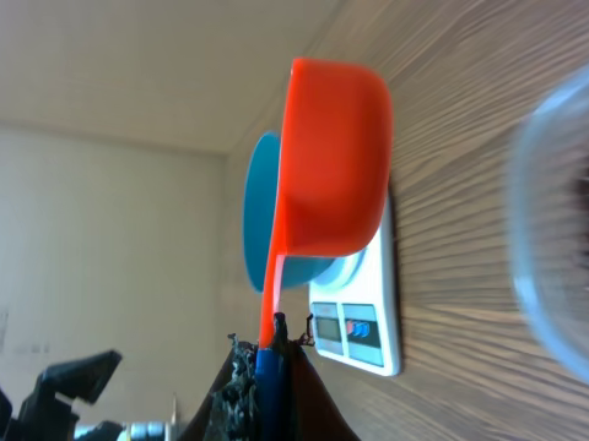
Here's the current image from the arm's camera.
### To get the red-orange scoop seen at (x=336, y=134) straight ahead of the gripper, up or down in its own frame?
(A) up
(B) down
(A)

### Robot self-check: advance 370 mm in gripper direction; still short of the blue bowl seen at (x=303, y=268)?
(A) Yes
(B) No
(B)

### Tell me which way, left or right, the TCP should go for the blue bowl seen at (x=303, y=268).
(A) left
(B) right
(B)

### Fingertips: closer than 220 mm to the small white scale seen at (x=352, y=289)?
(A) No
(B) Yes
(A)

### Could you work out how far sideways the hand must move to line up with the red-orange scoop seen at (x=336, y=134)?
15 mm right.

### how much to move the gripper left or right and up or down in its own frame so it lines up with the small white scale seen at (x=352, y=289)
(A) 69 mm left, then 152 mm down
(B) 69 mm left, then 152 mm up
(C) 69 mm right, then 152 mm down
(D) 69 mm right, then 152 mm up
(C)

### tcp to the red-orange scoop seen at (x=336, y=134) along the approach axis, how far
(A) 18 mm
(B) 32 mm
(B)

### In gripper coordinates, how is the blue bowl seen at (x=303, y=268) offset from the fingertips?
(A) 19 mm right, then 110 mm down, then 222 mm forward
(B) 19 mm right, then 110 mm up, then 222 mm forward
(A)

